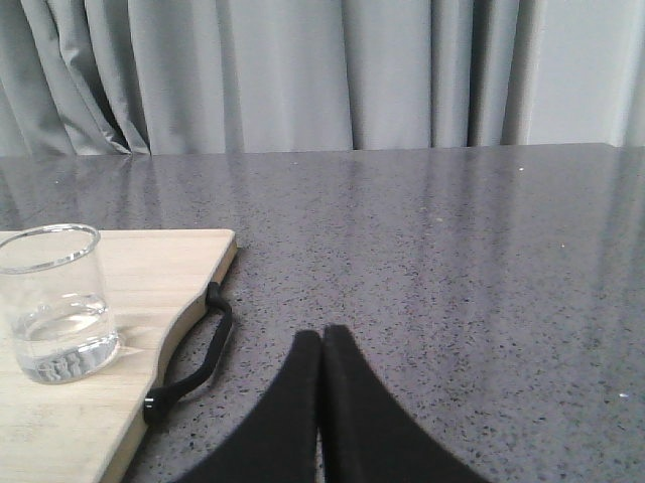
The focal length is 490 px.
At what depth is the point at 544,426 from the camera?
0.719ft

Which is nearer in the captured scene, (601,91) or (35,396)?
(35,396)

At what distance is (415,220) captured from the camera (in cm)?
44.9

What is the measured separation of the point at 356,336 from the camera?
0.938ft

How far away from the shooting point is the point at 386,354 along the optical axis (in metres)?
0.269

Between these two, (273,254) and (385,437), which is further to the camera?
(273,254)

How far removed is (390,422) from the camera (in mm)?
76

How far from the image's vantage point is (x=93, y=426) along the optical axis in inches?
7.98

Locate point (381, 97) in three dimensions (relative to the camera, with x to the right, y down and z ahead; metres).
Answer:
(0.077, -0.187, 0.690)

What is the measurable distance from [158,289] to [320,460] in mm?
161

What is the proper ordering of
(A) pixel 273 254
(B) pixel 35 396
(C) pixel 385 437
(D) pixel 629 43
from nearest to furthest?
(C) pixel 385 437, (B) pixel 35 396, (A) pixel 273 254, (D) pixel 629 43

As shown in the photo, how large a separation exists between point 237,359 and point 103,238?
180 mm

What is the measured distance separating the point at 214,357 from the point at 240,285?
0.096 meters

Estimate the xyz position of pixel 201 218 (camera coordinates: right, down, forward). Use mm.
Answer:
(-120, -11, 472)

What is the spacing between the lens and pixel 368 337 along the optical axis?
28.4cm

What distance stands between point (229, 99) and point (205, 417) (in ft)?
1.837

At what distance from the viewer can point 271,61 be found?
2.220 ft
